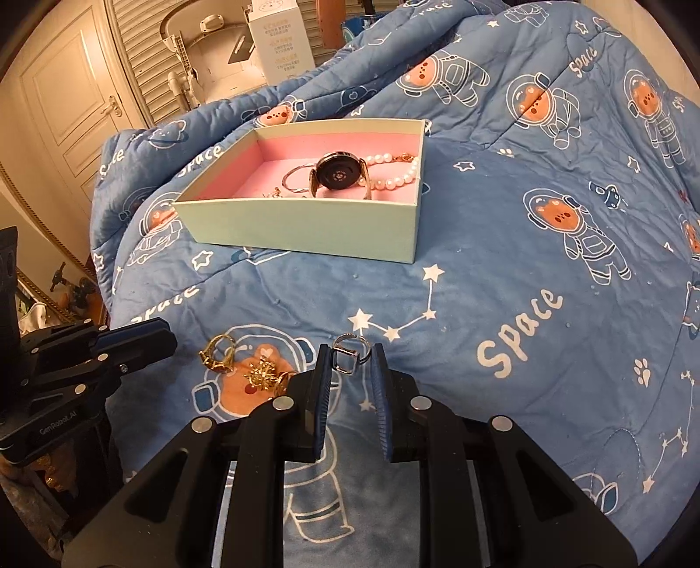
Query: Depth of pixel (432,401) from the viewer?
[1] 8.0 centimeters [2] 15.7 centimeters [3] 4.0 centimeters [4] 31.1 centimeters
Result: [1] 8.0 centimeters
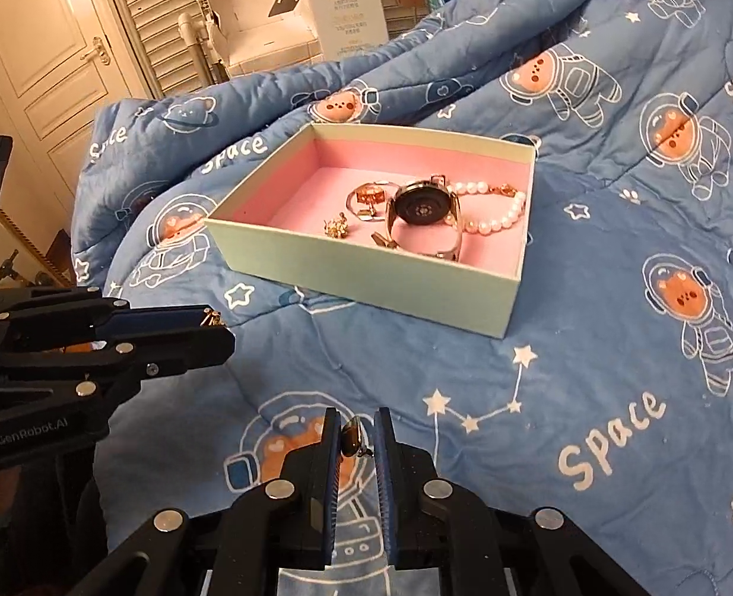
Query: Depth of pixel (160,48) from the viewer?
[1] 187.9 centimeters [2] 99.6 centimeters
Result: [2] 99.6 centimeters
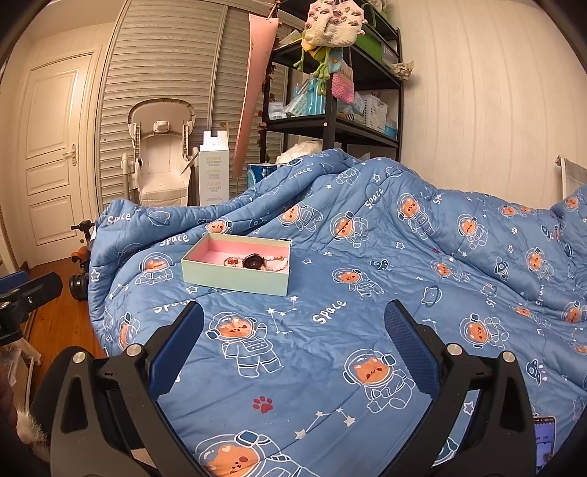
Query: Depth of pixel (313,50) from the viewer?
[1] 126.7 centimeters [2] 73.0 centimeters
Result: [2] 73.0 centimeters
